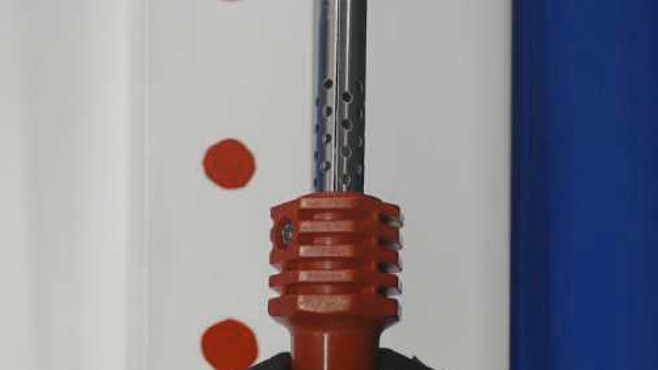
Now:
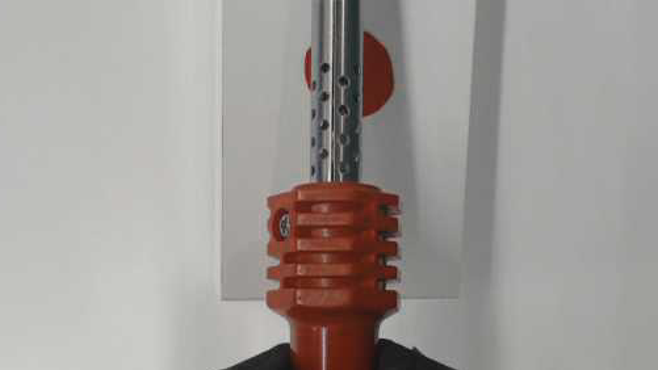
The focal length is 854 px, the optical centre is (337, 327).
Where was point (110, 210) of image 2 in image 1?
out of view
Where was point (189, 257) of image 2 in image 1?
out of view
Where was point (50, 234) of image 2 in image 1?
out of view
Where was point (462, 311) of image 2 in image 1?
out of view
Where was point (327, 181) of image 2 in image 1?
moved
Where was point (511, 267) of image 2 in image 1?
out of view
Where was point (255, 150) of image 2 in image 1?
out of view
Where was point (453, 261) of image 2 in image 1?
out of view
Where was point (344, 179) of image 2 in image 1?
moved
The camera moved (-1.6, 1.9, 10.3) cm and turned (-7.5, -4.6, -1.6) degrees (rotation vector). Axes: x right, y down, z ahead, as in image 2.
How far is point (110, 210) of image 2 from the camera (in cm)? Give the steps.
Match in image 1: out of view, so can't triangulate
Depth ≈ 19.6 cm
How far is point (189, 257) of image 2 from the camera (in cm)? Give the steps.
Match in image 1: out of view, so can't triangulate
Depth ≈ 20.1 cm
